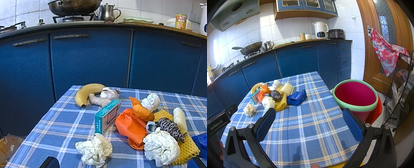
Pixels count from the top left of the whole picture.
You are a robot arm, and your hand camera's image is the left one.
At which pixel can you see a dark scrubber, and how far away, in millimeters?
(171, 129), 265 millimeters

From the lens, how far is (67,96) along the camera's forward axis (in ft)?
1.68

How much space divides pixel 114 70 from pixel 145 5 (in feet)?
2.55

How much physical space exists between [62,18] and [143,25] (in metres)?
0.48

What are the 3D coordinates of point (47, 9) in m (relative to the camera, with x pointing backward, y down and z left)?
(-1.015, -0.586, 0.439)

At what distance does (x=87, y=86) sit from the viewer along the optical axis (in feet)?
1.64

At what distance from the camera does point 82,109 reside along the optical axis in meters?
0.43

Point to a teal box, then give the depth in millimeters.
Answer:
[107,115], 324 millimeters

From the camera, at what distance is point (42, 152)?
0.27 m

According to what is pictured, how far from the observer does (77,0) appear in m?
0.72

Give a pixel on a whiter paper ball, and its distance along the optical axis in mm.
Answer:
(161, 147), 222 mm

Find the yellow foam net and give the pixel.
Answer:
[189,150]

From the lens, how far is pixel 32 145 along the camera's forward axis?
286mm

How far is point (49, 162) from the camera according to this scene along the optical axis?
9.0 centimetres

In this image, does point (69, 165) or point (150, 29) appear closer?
point (69, 165)

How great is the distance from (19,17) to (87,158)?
47.02 inches

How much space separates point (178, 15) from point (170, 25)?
0.587 feet

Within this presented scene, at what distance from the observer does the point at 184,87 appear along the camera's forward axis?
2.876 ft

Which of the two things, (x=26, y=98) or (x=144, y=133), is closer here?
(x=144, y=133)

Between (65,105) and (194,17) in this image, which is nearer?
(65,105)

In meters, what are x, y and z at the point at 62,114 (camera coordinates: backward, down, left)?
(-0.405, 0.080, 0.114)
